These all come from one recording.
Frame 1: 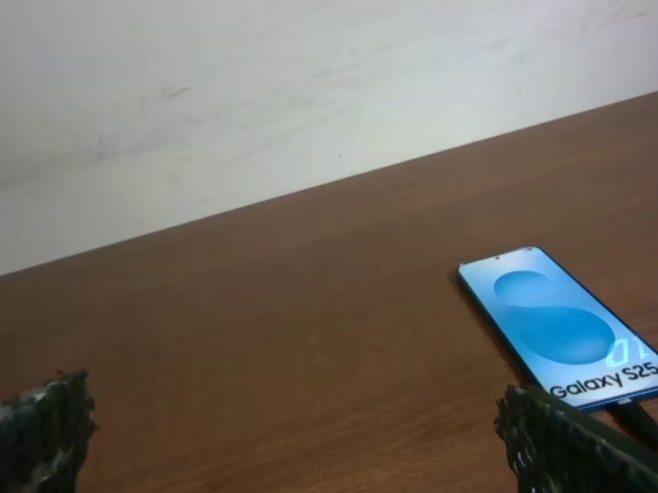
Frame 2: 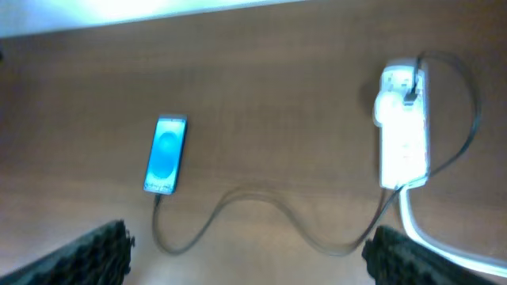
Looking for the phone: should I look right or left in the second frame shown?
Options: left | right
left
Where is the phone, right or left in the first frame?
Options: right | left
right
